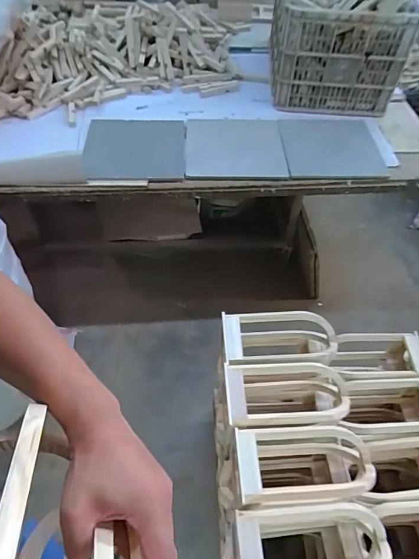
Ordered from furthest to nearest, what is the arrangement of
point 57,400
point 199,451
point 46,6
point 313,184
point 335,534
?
point 46,6, point 199,451, point 313,184, point 335,534, point 57,400

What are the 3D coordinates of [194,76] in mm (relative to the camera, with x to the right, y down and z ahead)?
(-51, -701, 1390)

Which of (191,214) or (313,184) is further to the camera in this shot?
(191,214)

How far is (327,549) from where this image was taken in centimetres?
79.9

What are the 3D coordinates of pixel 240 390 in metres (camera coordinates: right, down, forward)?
(0.063, 0.223, 0.771)

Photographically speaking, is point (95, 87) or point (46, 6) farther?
point (46, 6)

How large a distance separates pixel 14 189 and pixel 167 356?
78.3cm

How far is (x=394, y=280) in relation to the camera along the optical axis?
6.057 feet

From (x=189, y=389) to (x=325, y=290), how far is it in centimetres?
78.1

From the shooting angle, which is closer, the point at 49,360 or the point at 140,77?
the point at 49,360

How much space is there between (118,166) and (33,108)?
0.308m

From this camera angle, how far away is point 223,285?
65.96 inches

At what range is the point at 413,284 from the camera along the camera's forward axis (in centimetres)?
174.3

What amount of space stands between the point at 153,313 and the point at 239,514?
1113 mm

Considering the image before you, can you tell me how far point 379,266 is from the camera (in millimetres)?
1878

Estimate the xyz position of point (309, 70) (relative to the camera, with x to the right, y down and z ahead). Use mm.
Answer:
(302, -626, 1199)

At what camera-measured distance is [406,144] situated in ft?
4.034

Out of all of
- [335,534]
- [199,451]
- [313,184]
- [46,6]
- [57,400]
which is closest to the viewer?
[57,400]

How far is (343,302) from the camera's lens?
178.7 centimetres

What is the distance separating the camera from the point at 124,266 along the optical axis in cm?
166.9

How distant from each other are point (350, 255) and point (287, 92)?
2.838 feet

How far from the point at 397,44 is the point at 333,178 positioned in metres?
0.432

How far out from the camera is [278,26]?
1.243 meters
